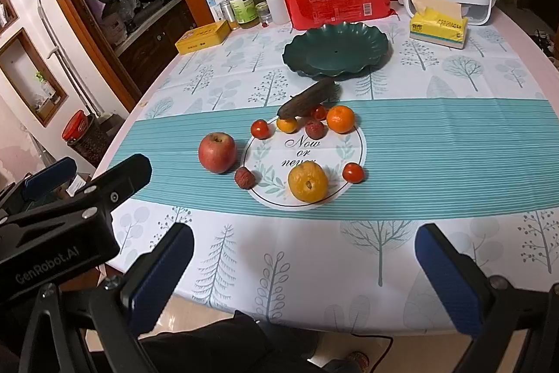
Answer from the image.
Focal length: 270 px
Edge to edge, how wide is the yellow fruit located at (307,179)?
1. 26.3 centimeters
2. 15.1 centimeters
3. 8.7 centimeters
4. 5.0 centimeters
4.
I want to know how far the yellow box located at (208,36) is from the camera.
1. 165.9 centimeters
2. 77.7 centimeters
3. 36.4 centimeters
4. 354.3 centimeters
2.
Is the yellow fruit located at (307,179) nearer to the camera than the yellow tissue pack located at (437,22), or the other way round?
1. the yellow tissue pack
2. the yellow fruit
2.
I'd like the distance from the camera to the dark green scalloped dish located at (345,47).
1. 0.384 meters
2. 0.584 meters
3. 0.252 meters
2.
